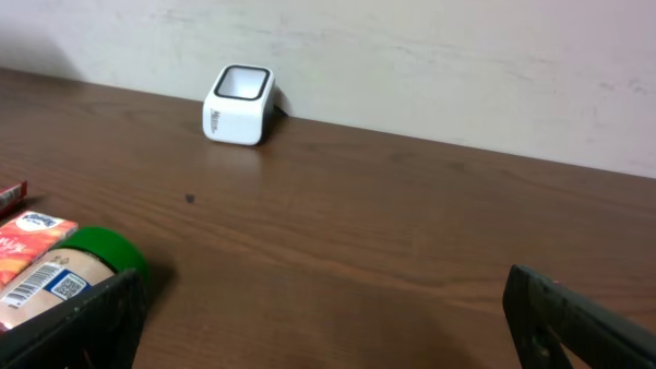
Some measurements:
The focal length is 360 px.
In the camera's view, shifting the gripper which way, right or left, would widen the sideways gap to the barcode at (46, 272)?
Answer:
right
On which side should I place a label so it sits over the barcode, right or left?
Answer:
left
Would cropping away the left half of the photo leave the part of the orange box at (22, 239) in it?
Answer:
no
